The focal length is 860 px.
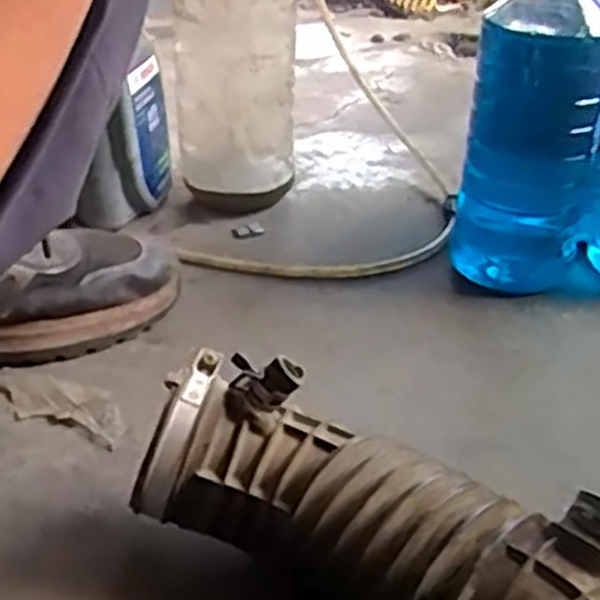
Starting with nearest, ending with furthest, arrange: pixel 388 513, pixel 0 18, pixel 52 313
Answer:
pixel 0 18 → pixel 388 513 → pixel 52 313

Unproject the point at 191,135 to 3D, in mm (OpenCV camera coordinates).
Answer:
(-98, -148, 779)

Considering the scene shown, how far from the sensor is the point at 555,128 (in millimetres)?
621

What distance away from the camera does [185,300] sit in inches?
26.28

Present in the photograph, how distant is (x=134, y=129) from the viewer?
71.7cm

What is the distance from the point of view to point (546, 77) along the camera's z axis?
60.2cm

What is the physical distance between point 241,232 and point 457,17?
0.785 metres

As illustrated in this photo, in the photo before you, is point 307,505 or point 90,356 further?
point 90,356

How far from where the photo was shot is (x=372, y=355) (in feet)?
2.045

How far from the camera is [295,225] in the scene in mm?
781

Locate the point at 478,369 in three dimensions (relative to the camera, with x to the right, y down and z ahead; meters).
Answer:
(0.124, 0.048, 0.593)

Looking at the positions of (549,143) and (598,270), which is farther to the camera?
(598,270)

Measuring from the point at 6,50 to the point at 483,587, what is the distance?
26.0 cm

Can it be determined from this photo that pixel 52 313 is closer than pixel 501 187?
Yes

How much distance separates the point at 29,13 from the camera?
0.289 metres

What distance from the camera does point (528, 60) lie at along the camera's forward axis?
602mm

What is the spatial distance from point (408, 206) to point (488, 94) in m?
0.189

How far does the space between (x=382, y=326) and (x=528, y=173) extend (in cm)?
16.4

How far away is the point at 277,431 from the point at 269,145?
417 millimetres

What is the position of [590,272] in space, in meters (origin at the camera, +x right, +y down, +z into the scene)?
(0.242, -0.023, 0.708)

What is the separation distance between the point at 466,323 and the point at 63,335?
0.957ft

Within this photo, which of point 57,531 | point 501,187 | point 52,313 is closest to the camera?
point 57,531

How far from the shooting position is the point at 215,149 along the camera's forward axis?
766 mm
